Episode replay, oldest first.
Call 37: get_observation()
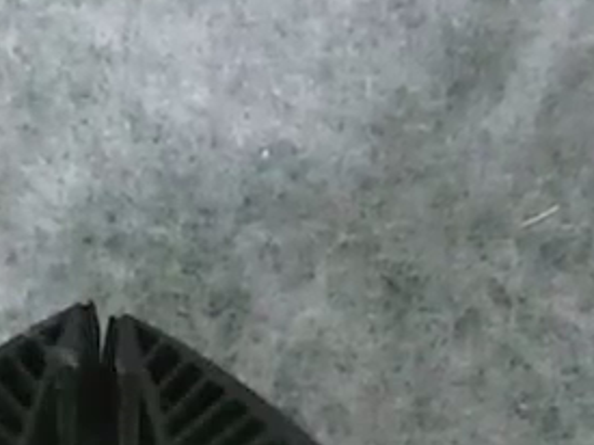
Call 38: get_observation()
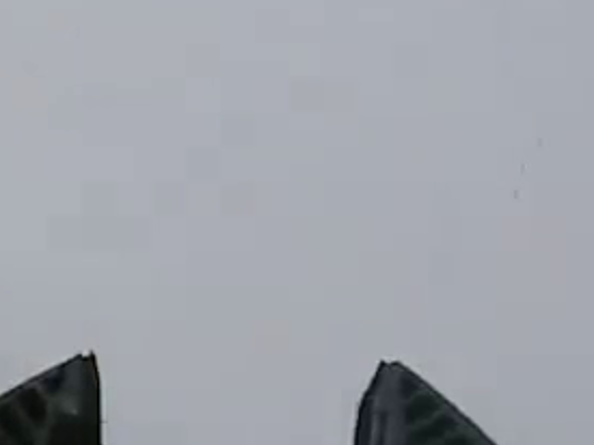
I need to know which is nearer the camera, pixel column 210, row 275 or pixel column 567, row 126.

Pixel column 567, row 126

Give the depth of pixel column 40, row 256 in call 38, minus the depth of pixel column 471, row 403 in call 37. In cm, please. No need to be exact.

34 centimeters

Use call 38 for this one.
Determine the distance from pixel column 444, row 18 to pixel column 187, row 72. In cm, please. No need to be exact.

11 centimeters

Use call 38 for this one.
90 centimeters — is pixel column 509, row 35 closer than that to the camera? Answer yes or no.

Yes

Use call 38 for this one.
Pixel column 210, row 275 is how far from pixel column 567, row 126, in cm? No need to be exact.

17 centimeters

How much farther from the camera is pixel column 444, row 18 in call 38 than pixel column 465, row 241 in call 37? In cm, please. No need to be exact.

22 centimeters

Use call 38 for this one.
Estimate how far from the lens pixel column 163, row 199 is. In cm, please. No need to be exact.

44 centimeters

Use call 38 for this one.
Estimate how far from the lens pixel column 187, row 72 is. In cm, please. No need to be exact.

41 centimeters

